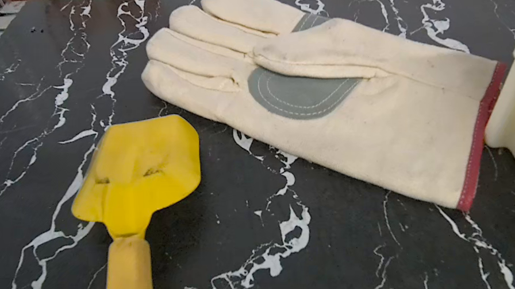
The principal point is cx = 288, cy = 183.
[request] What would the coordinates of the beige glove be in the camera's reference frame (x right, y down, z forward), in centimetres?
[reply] (5.9, -4.7, 25.2)
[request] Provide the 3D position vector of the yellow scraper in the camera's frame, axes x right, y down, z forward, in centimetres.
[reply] (-6.6, -0.3, 18.9)
